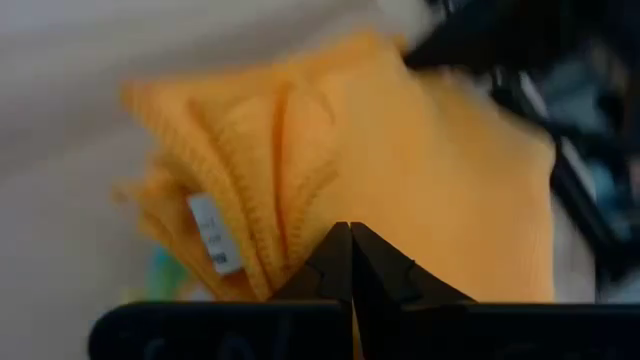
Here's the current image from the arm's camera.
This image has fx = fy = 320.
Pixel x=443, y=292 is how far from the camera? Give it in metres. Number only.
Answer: 0.061
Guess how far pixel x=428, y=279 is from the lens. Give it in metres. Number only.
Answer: 0.067
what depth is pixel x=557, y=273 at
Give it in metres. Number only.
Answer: 0.397
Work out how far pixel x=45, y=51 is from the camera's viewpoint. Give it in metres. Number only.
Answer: 0.143
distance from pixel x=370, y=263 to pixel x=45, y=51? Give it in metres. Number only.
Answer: 0.170
